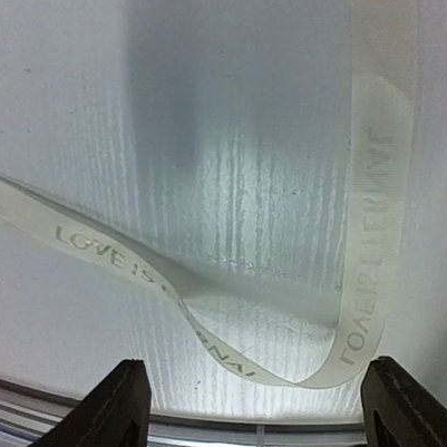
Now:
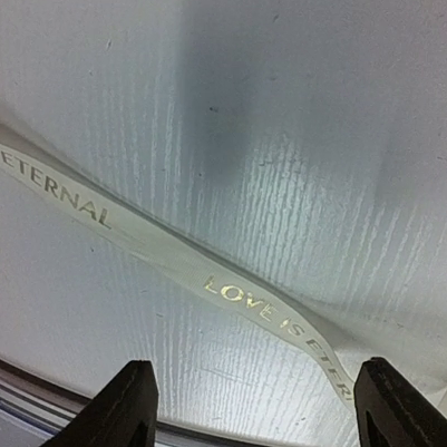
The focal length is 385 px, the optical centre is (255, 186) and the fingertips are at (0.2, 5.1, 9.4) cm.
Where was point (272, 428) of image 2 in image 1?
[176, 396]
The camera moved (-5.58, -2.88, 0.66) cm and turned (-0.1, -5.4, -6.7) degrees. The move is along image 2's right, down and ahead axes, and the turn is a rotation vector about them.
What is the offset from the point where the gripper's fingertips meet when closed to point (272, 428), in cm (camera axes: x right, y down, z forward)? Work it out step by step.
Same point in image 1: (176, 396)
Lens distortion: too large to triangulate
Estimated depth ≈ 21.0 cm
Right of the camera ≈ 1.1 cm
Down from the camera ≈ 15.3 cm
Offset = (right, down, depth) − fingertips = (1.1, 15.3, 21.0) − (0.2, 5.1, 9.4) = (0.9, 10.2, 11.6) cm
Between the fingers? no
